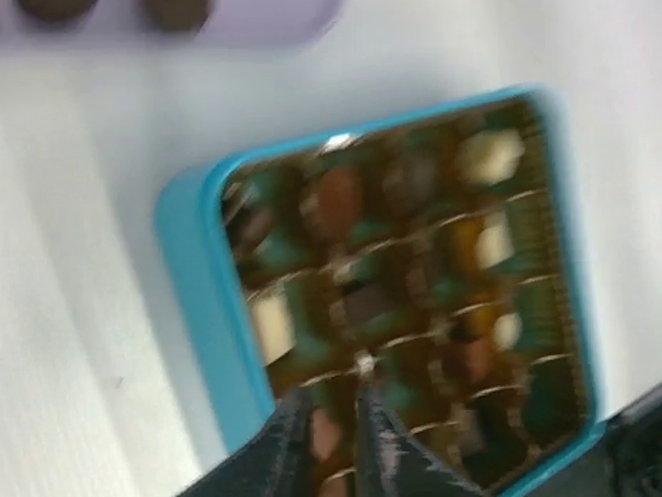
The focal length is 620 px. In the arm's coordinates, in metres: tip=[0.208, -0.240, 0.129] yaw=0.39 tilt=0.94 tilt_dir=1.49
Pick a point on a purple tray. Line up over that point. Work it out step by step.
Purple tray: at (274, 10)
Going straight down, the gripper lands at: (175, 347)
Offset right in the image ≈ 0.045 m
Offset up in the image ≈ 0.141 m
Image right, in the arm's axes = (cos(yaw), sin(yaw)) = (cos(0.39), sin(0.39)) = (0.925, 0.380)
Image up, in the arm's axes = (-sin(yaw), cos(yaw)) = (-0.380, 0.925)
Move = offset right · image right + offset up · image up = 0.045 · (0.925, 0.380) + 0.141 · (-0.380, 0.925) = (-0.012, 0.148) m
Target = tip + move = (0.208, -0.240) + (-0.012, 0.148) = (0.196, -0.092) m
Distance to move = √((-0.012)² + 0.148²) = 0.148 m
Lined up before the move (within 0.02 m)? 0.148 ≥ 0.02, so no
